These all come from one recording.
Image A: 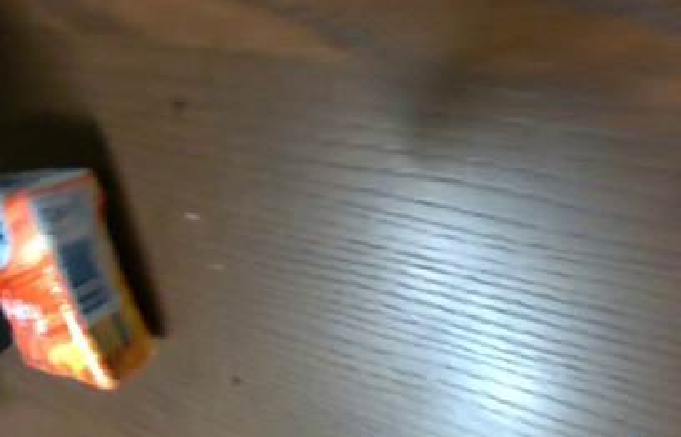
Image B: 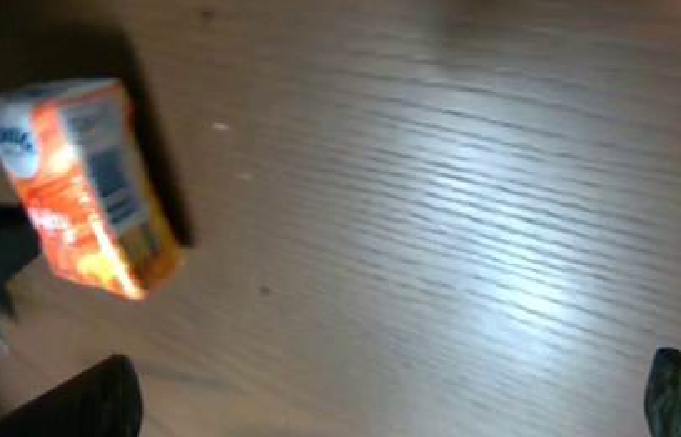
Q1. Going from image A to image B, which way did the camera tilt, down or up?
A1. down

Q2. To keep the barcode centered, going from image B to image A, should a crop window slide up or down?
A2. down

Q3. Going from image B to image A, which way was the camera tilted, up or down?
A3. up

